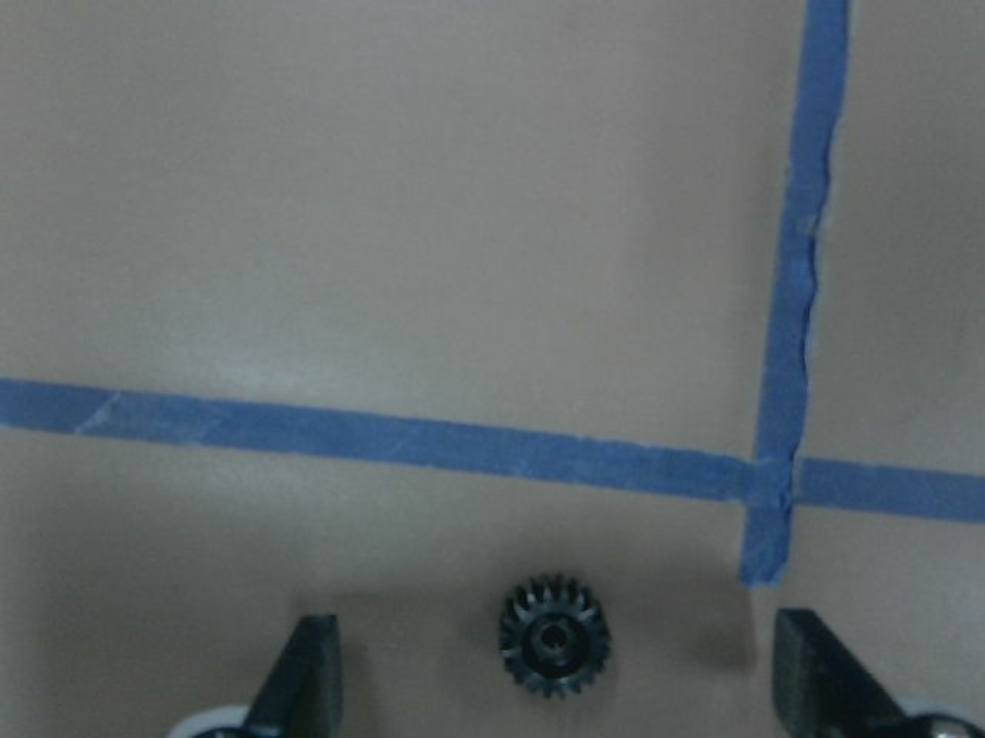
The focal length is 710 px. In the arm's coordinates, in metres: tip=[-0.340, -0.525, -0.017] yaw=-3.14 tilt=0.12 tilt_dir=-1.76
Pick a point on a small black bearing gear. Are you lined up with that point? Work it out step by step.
Small black bearing gear: at (551, 623)
Where the gripper would land: (552, 627)
Offset right in the picture ≈ -0.002 m
Offset up in the picture ≈ 0.006 m
Picture right, in the arm's axes = (cos(yaw), sin(yaw)) = (cos(-3.14), sin(-3.14)) = (-1.000, -0.002)
Picture up, in the arm's axes = (-sin(yaw), cos(yaw)) = (0.002, -1.000)
Move = offset right × picture right + offset up × picture up = -0.002 × (-1.000, -0.002) + 0.006 × (0.002, -1.000) = (0.002, -0.006) m
Target = tip + move = (-0.340, -0.525) + (0.002, -0.006) = (-0.338, -0.531) m
Length of the move = √(0.002² + (-0.006)²) = 0.006 m
Lined up (within 0.02 m)? 0.006 < 0.02, so yes
